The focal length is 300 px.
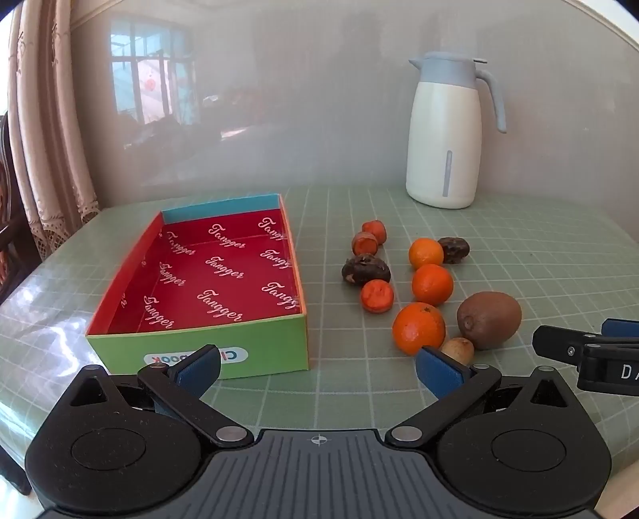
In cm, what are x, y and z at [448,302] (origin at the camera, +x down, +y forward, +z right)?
(2.6, 27.6, 12.8)

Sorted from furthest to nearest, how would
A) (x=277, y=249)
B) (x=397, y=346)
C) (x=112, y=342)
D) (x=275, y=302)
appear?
(x=277, y=249)
(x=275, y=302)
(x=397, y=346)
(x=112, y=342)

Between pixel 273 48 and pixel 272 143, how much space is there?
0.197m

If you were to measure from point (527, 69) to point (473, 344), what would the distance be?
23.80 inches

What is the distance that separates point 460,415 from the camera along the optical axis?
66mm

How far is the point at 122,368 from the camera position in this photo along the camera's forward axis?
0.612ft

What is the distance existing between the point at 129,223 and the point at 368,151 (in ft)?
1.580

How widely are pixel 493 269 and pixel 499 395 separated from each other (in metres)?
0.289

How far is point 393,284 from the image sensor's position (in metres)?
0.306

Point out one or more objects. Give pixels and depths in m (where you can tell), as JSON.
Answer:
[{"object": "open box", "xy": [199, 343]}, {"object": "brown kiwi", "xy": [489, 319], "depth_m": 0.203}, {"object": "small tan fruit", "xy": [459, 348], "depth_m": 0.199}, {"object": "blue-grey lid", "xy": [450, 70], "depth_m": 0.346}]

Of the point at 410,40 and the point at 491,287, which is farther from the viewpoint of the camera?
the point at 410,40

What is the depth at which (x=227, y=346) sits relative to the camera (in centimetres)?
18.9

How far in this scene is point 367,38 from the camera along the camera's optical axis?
41.6 cm

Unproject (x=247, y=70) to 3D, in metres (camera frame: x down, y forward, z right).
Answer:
(-0.396, 0.462, -0.137)

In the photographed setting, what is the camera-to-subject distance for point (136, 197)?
0.613 meters

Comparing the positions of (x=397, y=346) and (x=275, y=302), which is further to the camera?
(x=275, y=302)

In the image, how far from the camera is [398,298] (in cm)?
28.8

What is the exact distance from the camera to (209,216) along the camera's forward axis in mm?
375
